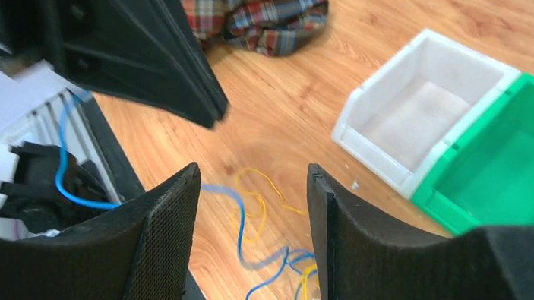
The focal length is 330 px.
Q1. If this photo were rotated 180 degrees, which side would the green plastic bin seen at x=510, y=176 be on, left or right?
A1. left

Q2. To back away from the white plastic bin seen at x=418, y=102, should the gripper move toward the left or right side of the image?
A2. left

